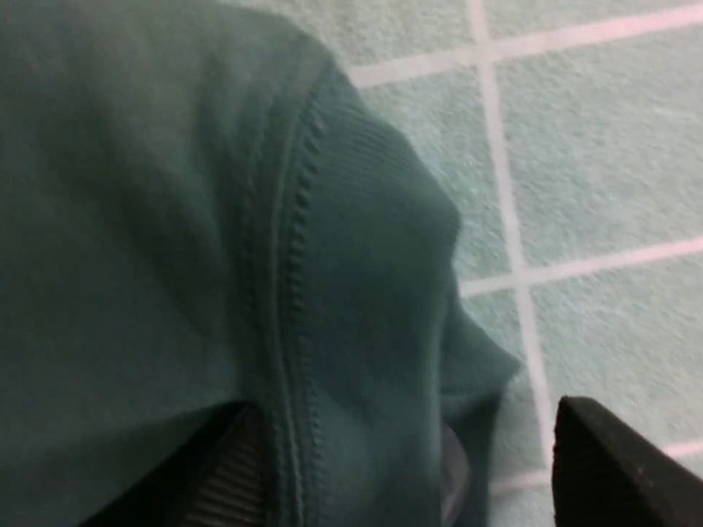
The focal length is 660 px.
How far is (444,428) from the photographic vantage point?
0.383 ft

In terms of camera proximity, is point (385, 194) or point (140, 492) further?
point (385, 194)

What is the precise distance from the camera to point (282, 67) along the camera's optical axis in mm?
104

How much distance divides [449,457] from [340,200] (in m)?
0.050

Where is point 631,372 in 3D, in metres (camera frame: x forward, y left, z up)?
(0.118, -0.051, -0.020)

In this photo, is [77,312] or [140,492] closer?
[140,492]

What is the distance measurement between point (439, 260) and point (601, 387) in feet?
0.129

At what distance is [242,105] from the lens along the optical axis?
10.4 centimetres

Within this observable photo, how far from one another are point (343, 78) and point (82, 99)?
4.0 cm

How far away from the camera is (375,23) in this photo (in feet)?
0.349

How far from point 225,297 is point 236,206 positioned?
0.049 feet

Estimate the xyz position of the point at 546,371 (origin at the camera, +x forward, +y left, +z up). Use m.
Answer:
(0.117, -0.035, -0.019)

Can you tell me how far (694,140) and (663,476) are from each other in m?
0.058

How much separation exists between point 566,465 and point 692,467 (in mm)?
32

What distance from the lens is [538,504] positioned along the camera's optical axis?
0.398 feet

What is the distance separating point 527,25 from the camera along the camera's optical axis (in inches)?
4.21

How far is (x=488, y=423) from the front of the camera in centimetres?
11.9

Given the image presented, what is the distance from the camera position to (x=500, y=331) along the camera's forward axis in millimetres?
116

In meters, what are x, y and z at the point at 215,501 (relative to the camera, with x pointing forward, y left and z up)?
(0.091, 0.018, -0.032)

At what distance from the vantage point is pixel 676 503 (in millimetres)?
78
